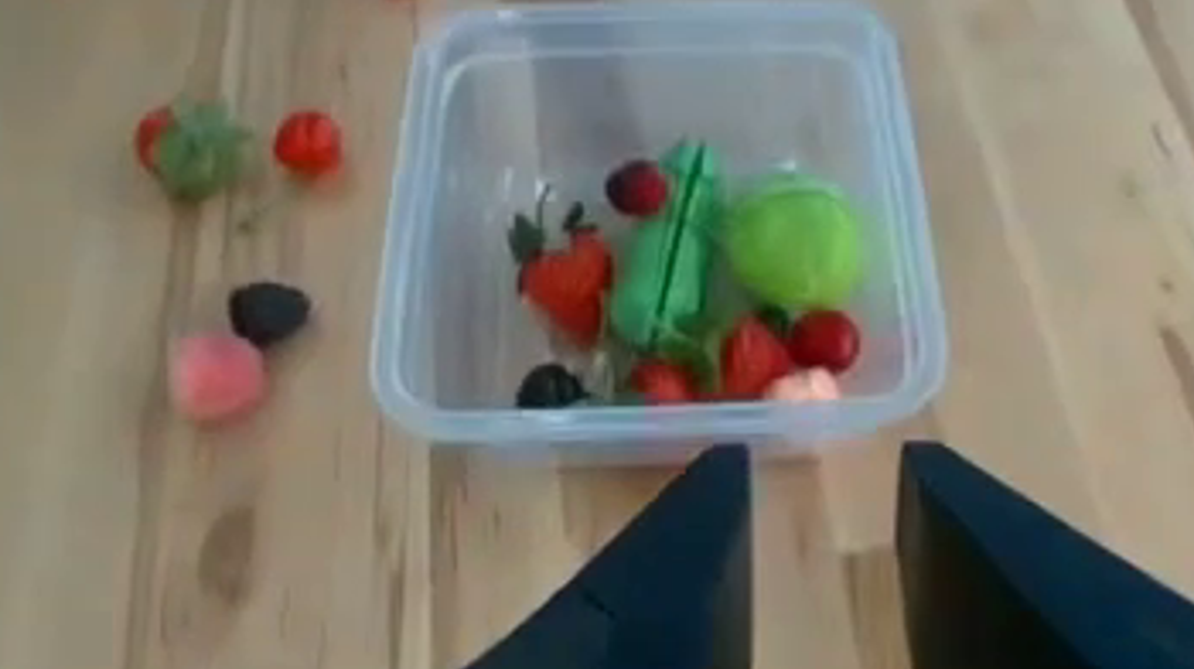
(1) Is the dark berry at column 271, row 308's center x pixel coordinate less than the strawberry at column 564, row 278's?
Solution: yes
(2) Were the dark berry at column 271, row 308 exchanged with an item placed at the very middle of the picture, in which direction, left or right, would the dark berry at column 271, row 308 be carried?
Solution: right
